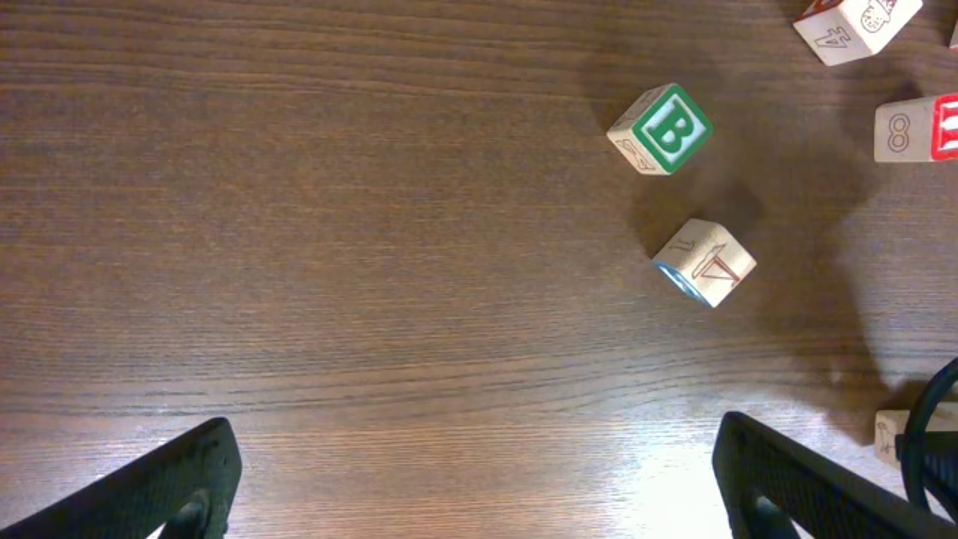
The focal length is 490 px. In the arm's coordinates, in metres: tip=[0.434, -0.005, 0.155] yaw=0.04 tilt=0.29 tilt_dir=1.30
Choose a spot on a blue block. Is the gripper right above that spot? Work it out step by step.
Blue block: at (705, 258)
Where the gripper would land: (449, 280)
Gap right in the image ~ 0.124 m
Gap up in the image ~ 0.016 m
Image right, in the arm's axes = (cos(yaw), sin(yaw)) = (cos(0.04), sin(0.04)) = (0.999, 0.040)
Image up, in the arm's axes = (-sin(yaw), cos(yaw)) = (-0.040, 0.999)
Move = gap right * image right + gap up * image up = 0.124 * (0.999, 0.040) + 0.016 * (-0.040, 0.999) = (0.123, 0.021) m
Target = tip + move = (0.434, -0.005) + (0.123, 0.021) = (0.557, 0.016) m
Length of the move = sqrt(0.123**2 + 0.021**2) = 0.125 m
Lined up (within 0.02 m)? 0.125 >= 0.02, so no
